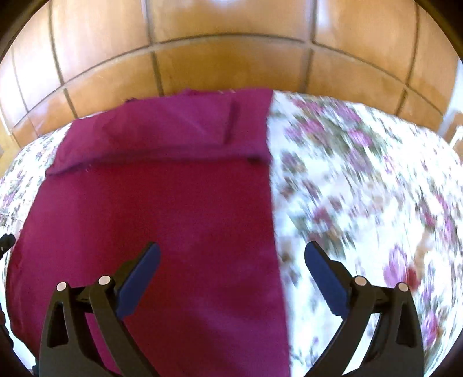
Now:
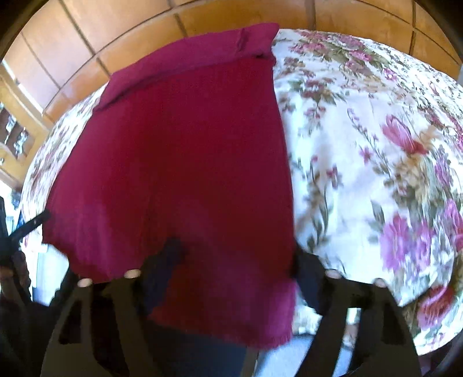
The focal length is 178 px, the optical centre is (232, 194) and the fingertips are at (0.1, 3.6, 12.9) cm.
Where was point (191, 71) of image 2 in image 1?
[165, 163]
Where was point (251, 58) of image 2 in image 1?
[242, 162]
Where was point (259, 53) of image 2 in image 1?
[253, 155]
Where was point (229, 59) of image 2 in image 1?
[214, 153]
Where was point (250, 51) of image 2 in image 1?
[242, 147]
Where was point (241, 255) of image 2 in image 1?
out of view
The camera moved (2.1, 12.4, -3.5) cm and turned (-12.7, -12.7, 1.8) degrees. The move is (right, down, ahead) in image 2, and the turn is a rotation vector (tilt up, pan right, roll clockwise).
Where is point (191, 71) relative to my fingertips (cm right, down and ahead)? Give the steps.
In image 1: (165, 163)
Lens distortion: too large to triangulate
Estimated depth ≈ 23.1 cm
Right of the camera ≈ -6.4 cm
Down from the camera ≈ -19.5 cm
Offset = (right, down, depth) - fingertips = (-6.4, -19.5, 23.1) - (0.1, 3.6, 12.9) = (-6.5, -23.1, 10.2) cm
Is that point where the fingertips would close? no
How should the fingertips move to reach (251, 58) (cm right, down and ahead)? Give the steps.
In image 1: (242, 162)
Lens distortion: too large to triangulate
Estimated depth ≈ 20.7 cm
Right of the camera ≈ 2.8 cm
Down from the camera ≈ -20.0 cm
Offset = (right, down, depth) - fingertips = (2.8, -20.0, 20.7) - (0.1, 3.6, 12.9) = (2.7, -23.6, 7.8) cm
Is that point where the fingertips would close? no
